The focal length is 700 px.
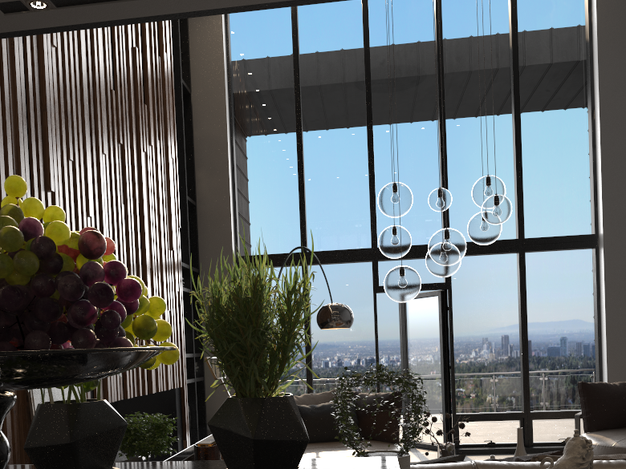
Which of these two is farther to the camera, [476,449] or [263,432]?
[476,449]

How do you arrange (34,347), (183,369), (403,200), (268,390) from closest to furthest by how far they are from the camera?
(34,347) < (268,390) < (403,200) < (183,369)

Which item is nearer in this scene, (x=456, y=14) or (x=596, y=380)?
(x=596, y=380)

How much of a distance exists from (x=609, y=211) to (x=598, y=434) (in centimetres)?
284

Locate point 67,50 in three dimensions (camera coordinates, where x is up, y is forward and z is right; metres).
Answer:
(1.17, 4.77, -1.59)

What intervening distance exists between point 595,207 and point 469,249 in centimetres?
149

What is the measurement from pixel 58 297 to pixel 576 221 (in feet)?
28.4

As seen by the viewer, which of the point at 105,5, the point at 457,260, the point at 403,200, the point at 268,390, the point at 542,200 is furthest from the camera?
the point at 542,200

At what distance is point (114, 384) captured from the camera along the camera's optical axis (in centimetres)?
497

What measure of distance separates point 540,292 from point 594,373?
3.76 ft

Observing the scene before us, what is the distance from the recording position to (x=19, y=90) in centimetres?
401

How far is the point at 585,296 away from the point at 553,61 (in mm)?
2783

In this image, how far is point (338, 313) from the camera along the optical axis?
231 inches

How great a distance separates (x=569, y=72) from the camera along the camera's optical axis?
8914mm

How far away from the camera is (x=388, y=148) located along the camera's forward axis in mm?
8953

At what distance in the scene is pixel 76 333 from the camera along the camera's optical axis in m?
0.62

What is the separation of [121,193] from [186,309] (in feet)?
9.08

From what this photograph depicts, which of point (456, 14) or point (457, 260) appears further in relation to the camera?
point (456, 14)

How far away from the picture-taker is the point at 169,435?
6.53 metres

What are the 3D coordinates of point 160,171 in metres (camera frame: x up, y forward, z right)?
(0.58, 6.71, -1.43)

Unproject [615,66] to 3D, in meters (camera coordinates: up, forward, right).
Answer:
(1.83, 8.61, 3.39)

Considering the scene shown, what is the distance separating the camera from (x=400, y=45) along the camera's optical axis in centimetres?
914

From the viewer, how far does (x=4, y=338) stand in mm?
620
